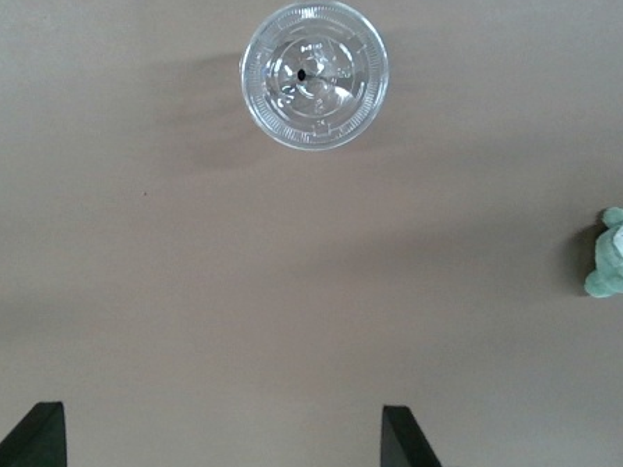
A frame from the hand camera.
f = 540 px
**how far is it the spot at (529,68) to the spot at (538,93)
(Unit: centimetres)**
2.6 cm.

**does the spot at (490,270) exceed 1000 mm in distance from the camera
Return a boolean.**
False

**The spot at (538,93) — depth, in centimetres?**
52.7 cm.

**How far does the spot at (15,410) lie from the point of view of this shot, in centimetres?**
56.3 cm.

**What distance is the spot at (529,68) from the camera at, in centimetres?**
51.8 cm.

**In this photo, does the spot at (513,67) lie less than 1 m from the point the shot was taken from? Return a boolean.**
True

